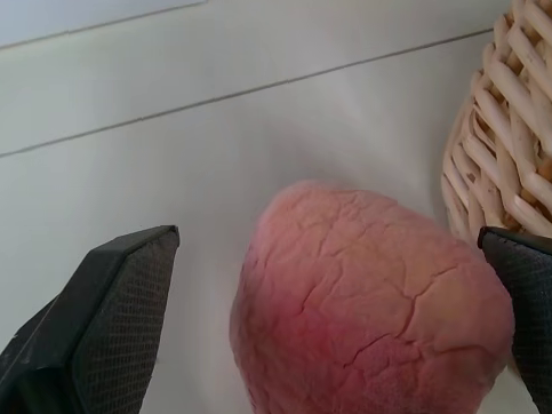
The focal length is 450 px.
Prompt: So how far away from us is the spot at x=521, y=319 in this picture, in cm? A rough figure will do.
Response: 8 cm

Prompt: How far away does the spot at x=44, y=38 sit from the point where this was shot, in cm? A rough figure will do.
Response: 20 cm

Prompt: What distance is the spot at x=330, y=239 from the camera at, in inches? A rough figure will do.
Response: 3 in

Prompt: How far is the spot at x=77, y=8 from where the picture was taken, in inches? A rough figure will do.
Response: 8 in

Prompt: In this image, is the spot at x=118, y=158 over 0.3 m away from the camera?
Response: no

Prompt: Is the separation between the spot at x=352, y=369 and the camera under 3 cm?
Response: no

